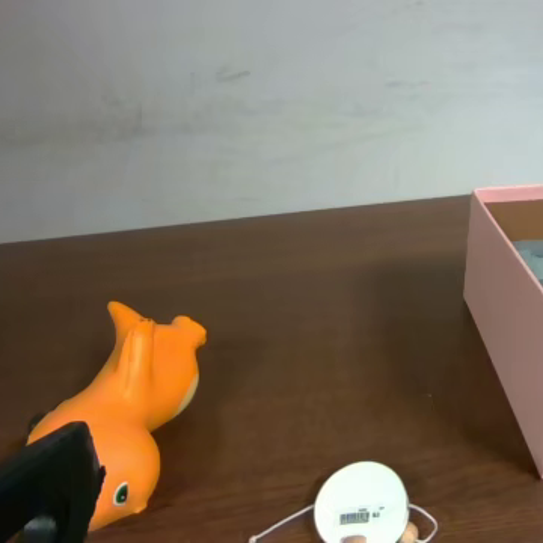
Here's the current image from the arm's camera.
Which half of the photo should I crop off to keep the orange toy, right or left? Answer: Right.
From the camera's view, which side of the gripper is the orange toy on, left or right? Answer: Left.
